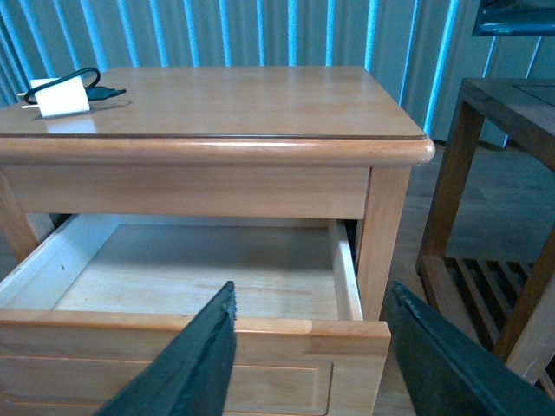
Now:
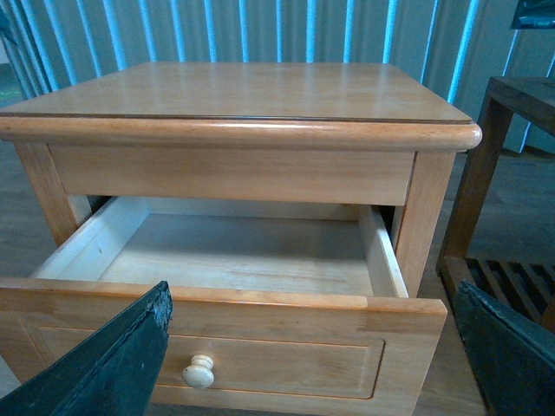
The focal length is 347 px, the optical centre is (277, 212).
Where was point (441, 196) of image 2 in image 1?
[400, 208]
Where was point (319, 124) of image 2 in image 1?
[271, 141]
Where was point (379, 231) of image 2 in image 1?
[341, 244]
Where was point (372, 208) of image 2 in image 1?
[335, 219]
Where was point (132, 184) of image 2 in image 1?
[89, 202]
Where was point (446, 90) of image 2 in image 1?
[428, 88]
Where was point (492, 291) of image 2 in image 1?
[468, 289]
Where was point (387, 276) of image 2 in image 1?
[344, 291]
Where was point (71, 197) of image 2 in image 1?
[29, 214]
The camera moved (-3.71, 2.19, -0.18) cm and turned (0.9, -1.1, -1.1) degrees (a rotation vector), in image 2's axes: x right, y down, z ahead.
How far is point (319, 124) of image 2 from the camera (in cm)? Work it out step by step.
In image 1: (271, 141)
Lens distortion: small
With the camera's turn undone = (271, 141) rotated by (-0.9, 1.1, 1.1) degrees = (279, 147)
Disparity in x = 279 - 319 = -40 px
Pixels from centre = 279 - 277 = 2 px
Depth = (focal length * move right - pixels from centre * move ahead) / disparity = (347 * (-3.71) - 2 * (-0.18)) / (-40) = (-1287.37 - (-0.36)) / (-40) = -1287.01 / (-40) = 32.2 cm
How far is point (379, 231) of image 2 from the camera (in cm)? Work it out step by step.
In image 1: (341, 244)
Lens distortion: small
With the camera's turn undone = (341, 244) rotated by (-0.9, 1.1, 1.1) degrees = (347, 251)
Disparity in x = 347 - 379 = -32 px
Pixels from centre = 347 - 277 = 70 px
Depth = (focal length * move right - pixels from centre * move ahead) / disparity = (347 * (-3.71) - 70 * (-0.18)) / (-32) = (-1287.37 - (-12.6)) / (-32) = -1274.77 / (-32) = 39.8 cm
